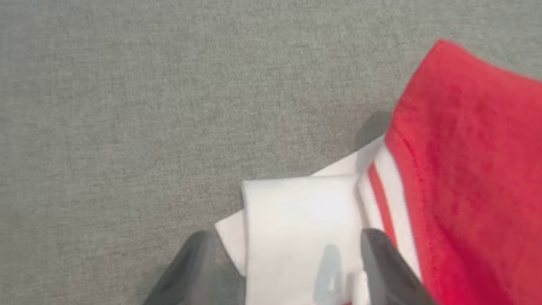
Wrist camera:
Length of the straight line joining the surface at (312, 109) and the surface at (182, 233)?
Answer:
7.5 centimeters.
The surface at (368, 125) is how far from the surface at (29, 135)?
Answer:
13.2 centimeters.
farther from camera: the surface at (191, 266) or the surface at (312, 109)?
Answer:
The surface at (312, 109).
Has the surface at (433, 258) got more than 20 centimeters of space between it and the camera? Write 1 for yes and 0 for no.
Answer:
0
Please estimate how far the surface at (191, 266) lies from the surface at (302, 169).
Answer:
7.4 centimeters.
